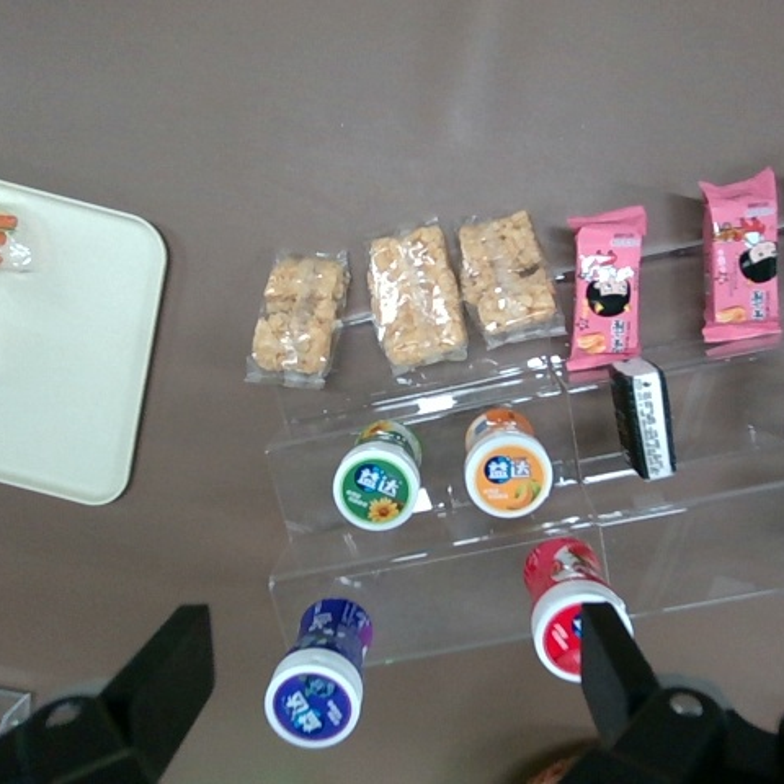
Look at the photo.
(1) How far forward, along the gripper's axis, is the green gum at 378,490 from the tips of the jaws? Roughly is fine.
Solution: Looks like 241 millimeters.
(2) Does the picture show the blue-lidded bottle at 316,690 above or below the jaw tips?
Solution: In the picture, the blue-lidded bottle at 316,690 is below the jaw tips.
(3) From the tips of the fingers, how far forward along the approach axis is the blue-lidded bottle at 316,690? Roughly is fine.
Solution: Approx. 185 millimeters.
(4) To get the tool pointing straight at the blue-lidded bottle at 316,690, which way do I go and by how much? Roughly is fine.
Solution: The offset is 63 millimeters left and 141 millimeters down.
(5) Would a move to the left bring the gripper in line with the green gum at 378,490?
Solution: Yes
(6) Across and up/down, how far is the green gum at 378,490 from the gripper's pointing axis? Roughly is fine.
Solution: The sideways and vertical offset from the gripper's axis to the green gum at 378,490 is 32 millimeters left and 40 millimeters down.
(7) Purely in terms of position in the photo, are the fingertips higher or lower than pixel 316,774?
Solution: In the photo, the fingertips appear higher than pixel 316,774.
